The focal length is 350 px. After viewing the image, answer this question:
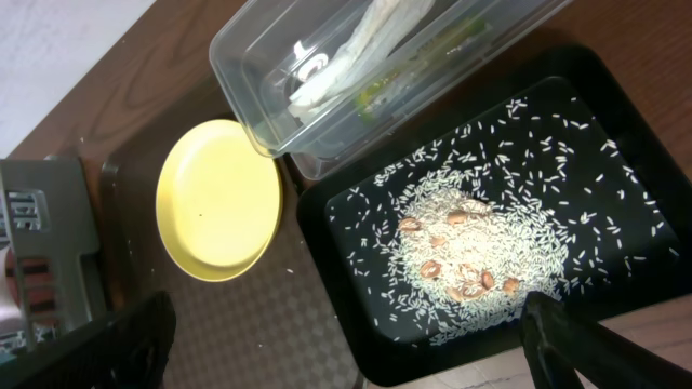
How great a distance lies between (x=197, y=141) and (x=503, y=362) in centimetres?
39.9

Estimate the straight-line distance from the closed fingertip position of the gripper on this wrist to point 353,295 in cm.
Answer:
25.5

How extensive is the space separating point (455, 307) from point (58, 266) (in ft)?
1.632

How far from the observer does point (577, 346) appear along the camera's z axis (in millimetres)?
72

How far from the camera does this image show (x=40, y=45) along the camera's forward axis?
0.488 meters

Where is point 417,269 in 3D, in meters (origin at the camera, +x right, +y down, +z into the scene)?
(0.068, 0.070, 0.318)

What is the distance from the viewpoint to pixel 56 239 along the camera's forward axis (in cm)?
47.1

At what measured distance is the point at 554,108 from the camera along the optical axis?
282mm

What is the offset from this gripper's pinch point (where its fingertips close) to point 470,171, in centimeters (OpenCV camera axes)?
(11.2, -5.4, 21.0)

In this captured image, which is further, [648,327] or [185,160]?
[185,160]

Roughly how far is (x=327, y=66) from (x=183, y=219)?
26.0 centimetres

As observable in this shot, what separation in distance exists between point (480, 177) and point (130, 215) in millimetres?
459

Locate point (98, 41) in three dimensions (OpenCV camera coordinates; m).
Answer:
(-0.364, -0.226, 0.519)

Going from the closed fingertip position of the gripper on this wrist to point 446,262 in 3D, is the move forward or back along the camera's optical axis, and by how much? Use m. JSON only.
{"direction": "forward", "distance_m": 0.213}

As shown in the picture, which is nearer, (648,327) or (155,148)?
(648,327)

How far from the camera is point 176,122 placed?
0.462m

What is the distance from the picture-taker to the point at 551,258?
276mm

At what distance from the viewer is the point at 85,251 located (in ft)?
1.617

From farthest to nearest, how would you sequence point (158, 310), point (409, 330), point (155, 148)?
point (155, 148) > point (409, 330) > point (158, 310)

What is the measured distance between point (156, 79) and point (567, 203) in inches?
20.25

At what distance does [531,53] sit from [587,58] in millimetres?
52

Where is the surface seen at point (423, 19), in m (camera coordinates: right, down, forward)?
(0.075, -0.162, 0.327)

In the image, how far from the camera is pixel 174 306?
441mm

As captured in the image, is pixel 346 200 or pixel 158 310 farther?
pixel 346 200

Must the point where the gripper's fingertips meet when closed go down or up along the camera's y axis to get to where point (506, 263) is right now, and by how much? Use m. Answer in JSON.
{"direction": "down", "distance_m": 0.023}

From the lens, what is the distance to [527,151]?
0.946ft

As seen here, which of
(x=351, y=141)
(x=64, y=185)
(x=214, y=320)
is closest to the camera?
(x=351, y=141)
